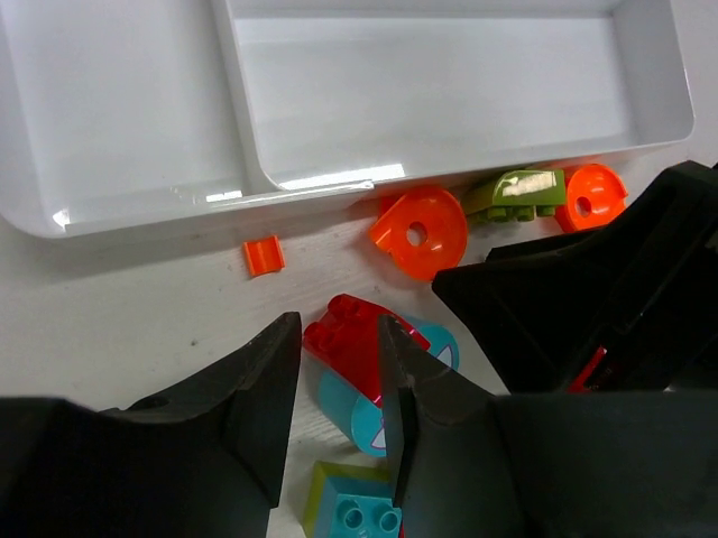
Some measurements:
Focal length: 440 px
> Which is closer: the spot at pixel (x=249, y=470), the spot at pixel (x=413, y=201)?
The spot at pixel (x=249, y=470)
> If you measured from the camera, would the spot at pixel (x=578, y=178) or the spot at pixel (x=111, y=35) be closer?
The spot at pixel (x=111, y=35)
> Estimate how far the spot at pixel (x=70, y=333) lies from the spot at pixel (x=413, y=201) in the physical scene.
16.5 cm
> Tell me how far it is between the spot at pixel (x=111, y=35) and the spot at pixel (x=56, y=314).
12.4 cm
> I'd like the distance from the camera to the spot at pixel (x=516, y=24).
26.5 cm
